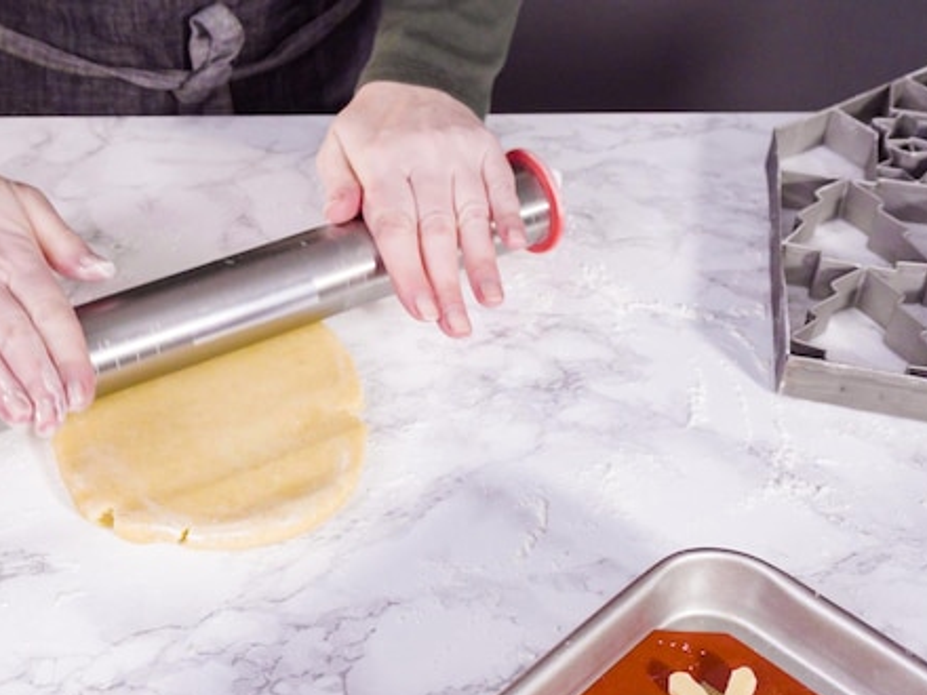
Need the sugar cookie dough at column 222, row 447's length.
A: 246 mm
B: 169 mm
B

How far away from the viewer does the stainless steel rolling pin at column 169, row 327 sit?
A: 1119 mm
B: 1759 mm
A

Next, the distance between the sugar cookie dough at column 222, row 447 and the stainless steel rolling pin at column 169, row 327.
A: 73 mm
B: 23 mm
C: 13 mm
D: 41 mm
A

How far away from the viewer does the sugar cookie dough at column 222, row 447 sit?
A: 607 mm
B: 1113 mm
B

